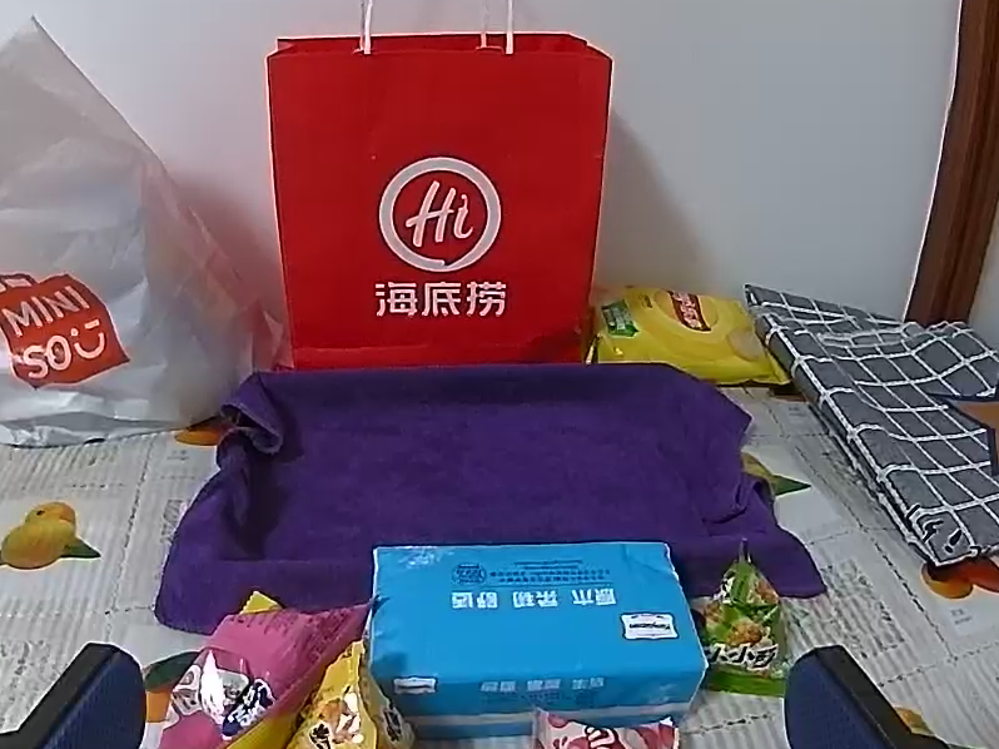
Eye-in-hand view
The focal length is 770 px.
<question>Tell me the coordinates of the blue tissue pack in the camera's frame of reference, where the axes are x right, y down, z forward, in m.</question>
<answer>(0.032, 0.097, 0.334)</answer>
